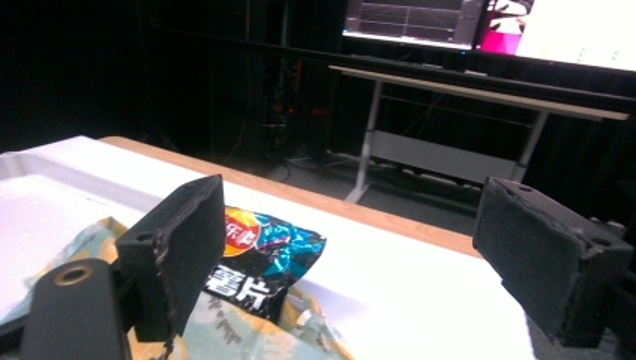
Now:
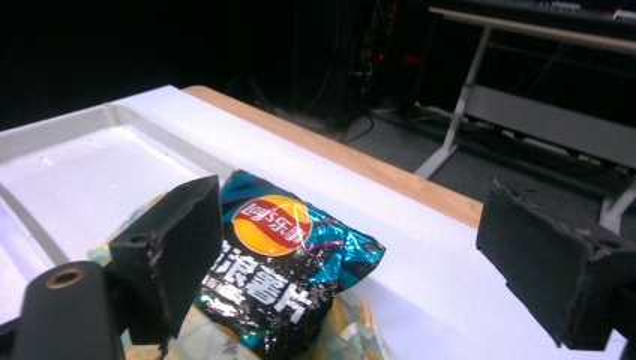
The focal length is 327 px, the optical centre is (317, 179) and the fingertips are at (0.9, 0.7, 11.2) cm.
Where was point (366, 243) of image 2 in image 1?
[309, 237]
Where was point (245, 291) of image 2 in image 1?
[206, 287]
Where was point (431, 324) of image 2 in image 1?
[370, 311]
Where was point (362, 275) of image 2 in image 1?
[308, 265]
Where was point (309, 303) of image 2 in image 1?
[267, 291]
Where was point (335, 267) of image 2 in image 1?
[285, 261]
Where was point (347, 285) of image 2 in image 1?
[297, 276]
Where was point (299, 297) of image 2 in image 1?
[257, 287]
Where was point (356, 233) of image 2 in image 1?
[299, 230]
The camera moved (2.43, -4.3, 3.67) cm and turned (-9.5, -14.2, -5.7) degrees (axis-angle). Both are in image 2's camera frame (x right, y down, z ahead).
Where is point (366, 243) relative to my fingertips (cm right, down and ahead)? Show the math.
Same point in image 1: (309, 237)
Lens distortion: small
With the camera's turn undone = (309, 237) rotated by (9.5, 14.2, 5.7) degrees = (388, 186)
Disparity in y = 186 - 243 = -57 px
Pixels from centre = 186 - 179 = 7 px
Depth = (focal length * move down - pixels from centre * move ahead) / disparity = (327 * (-4.3) - 7 * 3.67) / (-57) = (-1406.1 - 25.69) / (-57) = -1431.79 / (-57) = 25.1 cm
Right of the camera = (x - centre x) * depth / focal length = (366 - 317) * 25.1 / 327 = 3.8 cm
Down from the camera = (y - centre y) * depth / focal length = (243 - 179) * 25.1 / 327 = 4.9 cm
Offset = (right, down, depth) - fingertips = (3.8, 4.9, 25.1) - (0.9, 0.7, 11.2) = (2.9, 4.2, 13.9) cm
Between the fingers? no
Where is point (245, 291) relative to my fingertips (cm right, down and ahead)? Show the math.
Same point in image 1: (206, 287)
Lens distortion: small
With the camera's turn undone = (206, 287) rotated by (9.5, 14.2, 5.7) degrees = (287, 219)
Disparity in y = 219 - 291 = -72 px
Pixels from centre = 219 - 179 = 40 px
Depth = (focal length * move down - pixels from centre * move ahead) / disparity = (327 * (-4.3) - 40 * 3.67) / (-72) = (-1406.1 - 146.8) / (-72) = -1552.9 / (-72) = 21.6 cm
Right of the camera = (x - centre x) * depth / focal length = (245 - 317) * 21.6 / 327 = -4.8 cm
Down from the camera = (y - centre y) * depth / focal length = (291 - 179) * 21.6 / 327 = 7.4 cm
Offset = (right, down, depth) - fingertips = (-4.8, 7.4, 21.6) - (0.9, 0.7, 11.2) = (-5.7, 6.7, 10.4) cm
Between the fingers? no
